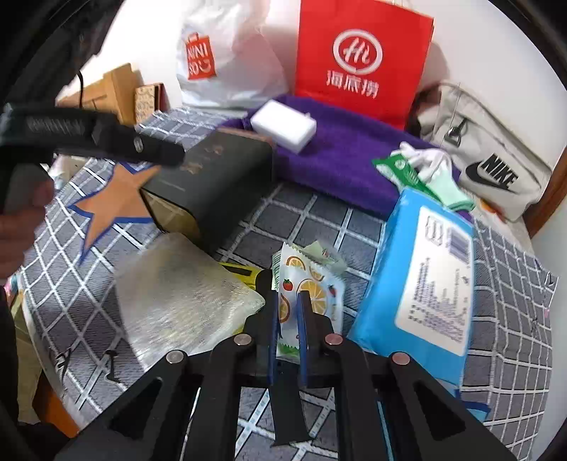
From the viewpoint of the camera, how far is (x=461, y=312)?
112 millimetres

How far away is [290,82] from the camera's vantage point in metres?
0.377

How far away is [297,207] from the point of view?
23.1 centimetres

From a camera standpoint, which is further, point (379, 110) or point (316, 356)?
point (379, 110)

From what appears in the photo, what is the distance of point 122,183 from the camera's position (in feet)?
0.782

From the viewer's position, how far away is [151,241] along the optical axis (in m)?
0.192

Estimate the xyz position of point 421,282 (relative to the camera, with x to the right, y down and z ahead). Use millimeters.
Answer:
(89, 28, 124)

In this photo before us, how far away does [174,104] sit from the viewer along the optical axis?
1.966 feet

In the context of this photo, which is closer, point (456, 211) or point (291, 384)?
point (291, 384)

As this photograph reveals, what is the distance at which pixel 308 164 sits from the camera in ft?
0.727

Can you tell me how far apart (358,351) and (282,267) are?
0.073 m

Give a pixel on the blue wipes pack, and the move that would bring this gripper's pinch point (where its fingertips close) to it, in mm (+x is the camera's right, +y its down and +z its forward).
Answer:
[421,280], offset (88, -10, -4)

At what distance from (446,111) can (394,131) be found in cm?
11.8

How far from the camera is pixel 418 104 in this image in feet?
1.032

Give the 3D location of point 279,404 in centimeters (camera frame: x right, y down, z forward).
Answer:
(-0.6, 11.3, 12.0)

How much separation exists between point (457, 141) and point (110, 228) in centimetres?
53.8

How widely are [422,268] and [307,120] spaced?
9.17 inches

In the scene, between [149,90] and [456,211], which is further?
[149,90]
